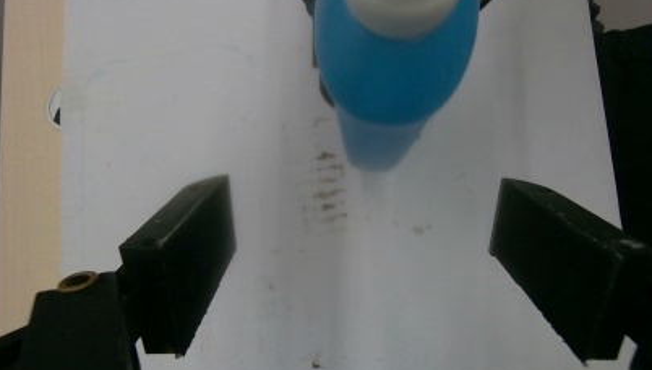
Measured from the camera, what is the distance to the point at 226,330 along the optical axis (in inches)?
12.28

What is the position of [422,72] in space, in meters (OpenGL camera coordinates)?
(0.030, 0.034, -0.107)

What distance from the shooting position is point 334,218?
311 mm

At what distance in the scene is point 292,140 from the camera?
323 mm

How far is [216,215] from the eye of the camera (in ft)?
0.298

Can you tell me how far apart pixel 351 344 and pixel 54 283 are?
29.8 centimetres

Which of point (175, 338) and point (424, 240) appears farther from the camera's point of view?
point (424, 240)

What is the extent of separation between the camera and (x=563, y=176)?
0.960 feet

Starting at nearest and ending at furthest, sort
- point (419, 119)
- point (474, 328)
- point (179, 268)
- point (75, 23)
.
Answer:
point (179, 268), point (419, 119), point (474, 328), point (75, 23)

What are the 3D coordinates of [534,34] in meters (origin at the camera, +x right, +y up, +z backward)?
(0.184, 0.132, -0.307)

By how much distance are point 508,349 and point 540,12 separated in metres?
0.292

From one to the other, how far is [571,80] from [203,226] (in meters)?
0.338

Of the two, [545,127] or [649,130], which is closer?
[545,127]

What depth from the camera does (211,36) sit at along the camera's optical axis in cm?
34.3

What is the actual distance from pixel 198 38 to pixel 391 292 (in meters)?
0.301

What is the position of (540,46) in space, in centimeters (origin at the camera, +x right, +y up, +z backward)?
(18.9, 12.2, -30.6)

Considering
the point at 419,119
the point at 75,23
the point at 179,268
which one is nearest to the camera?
the point at 179,268

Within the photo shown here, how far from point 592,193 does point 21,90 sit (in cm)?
57.2

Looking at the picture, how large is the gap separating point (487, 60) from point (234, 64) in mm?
233

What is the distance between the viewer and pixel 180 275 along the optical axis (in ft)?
0.241

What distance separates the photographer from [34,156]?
37.3cm

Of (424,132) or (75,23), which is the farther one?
(75,23)

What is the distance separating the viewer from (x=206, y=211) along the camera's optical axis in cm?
8.6
